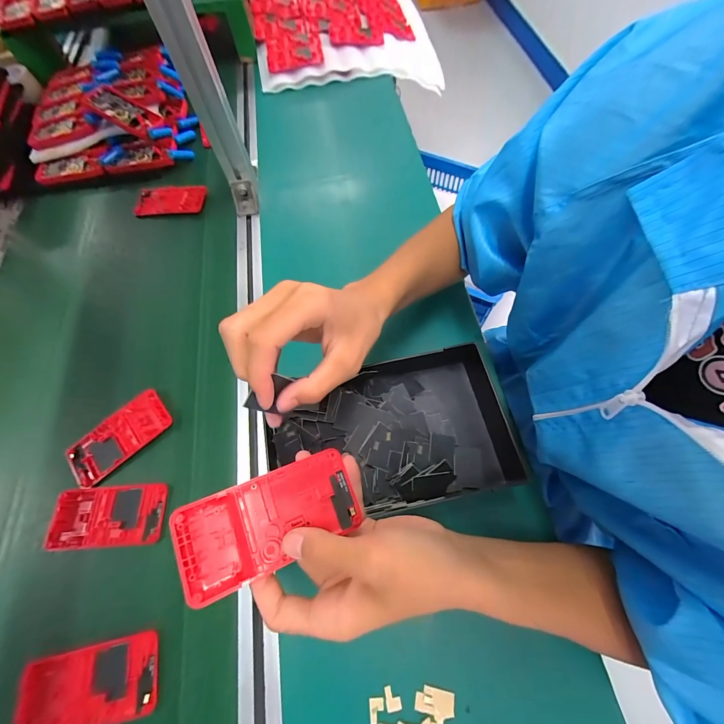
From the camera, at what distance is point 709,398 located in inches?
7.61

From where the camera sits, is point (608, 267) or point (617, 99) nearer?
point (617, 99)

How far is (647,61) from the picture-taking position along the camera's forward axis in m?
0.203

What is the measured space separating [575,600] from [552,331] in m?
0.230

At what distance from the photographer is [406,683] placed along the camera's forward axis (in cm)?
30.2

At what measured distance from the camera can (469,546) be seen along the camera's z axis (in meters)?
0.237

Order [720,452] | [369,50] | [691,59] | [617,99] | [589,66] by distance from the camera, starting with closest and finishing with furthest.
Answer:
[720,452], [691,59], [617,99], [589,66], [369,50]

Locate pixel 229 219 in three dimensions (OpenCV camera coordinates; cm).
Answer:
(-24.0, -25.9, 58.8)

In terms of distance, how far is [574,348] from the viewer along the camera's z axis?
0.874ft

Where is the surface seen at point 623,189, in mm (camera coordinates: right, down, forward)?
(171, -113, 212)

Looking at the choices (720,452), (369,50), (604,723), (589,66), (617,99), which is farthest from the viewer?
(369,50)

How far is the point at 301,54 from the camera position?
691mm

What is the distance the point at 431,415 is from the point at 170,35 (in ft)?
1.727

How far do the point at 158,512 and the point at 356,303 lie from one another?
0.328 meters

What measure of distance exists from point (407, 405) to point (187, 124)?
2.334ft

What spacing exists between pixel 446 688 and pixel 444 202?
1289 millimetres

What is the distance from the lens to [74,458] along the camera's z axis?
396 millimetres

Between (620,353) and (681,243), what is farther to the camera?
(620,353)

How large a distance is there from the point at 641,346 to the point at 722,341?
3.7 centimetres

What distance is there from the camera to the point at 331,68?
27.59 inches

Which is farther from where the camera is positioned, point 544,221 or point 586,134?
point 544,221

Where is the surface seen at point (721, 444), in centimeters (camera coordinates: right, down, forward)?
(18.1, 4.2, 16.3)

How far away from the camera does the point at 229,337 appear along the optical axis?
218mm
